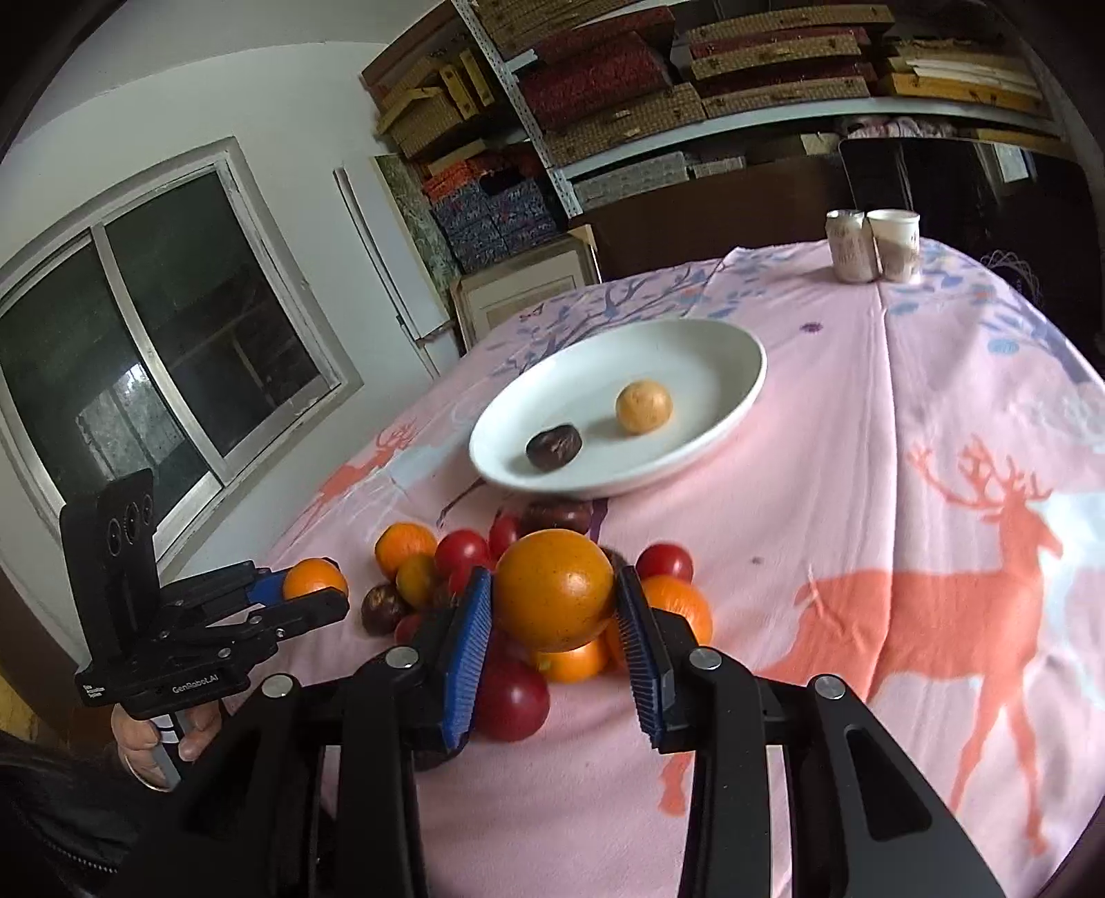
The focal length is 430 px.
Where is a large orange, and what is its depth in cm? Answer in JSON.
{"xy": [554, 581], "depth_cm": 11.2}
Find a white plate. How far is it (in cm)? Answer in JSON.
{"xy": [711, 366], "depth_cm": 35.3}
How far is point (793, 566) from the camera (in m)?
0.18
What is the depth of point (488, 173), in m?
1.44
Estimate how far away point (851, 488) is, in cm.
20.0
